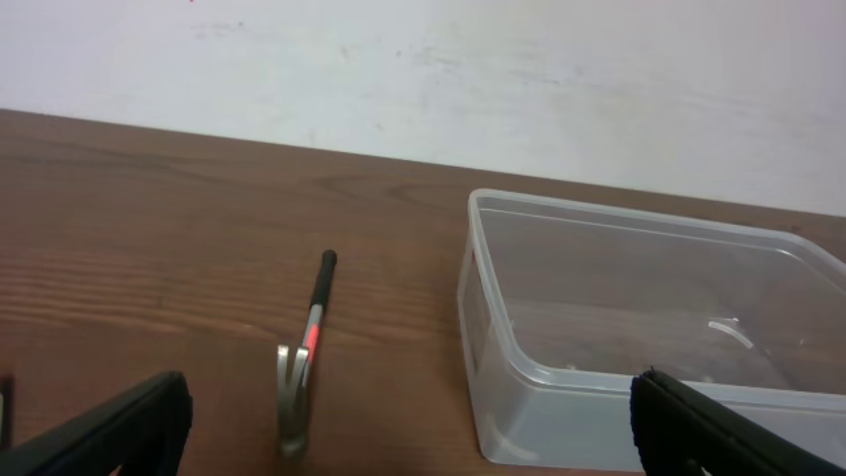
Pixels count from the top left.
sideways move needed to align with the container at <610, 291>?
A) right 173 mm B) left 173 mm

A

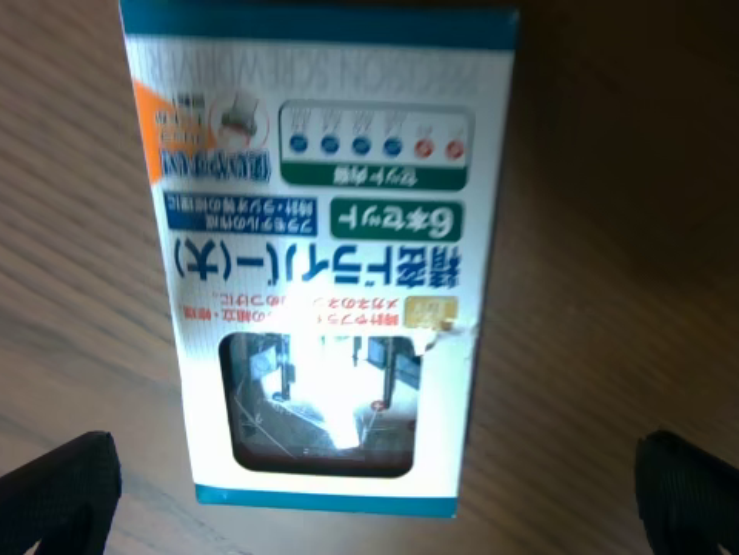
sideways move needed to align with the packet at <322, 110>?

Left 13 mm

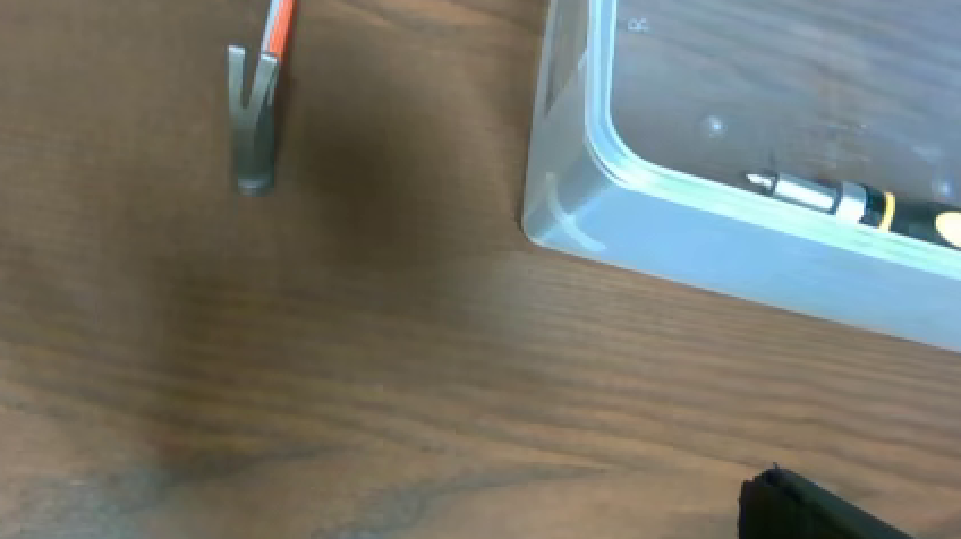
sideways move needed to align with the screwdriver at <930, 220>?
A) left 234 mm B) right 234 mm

B

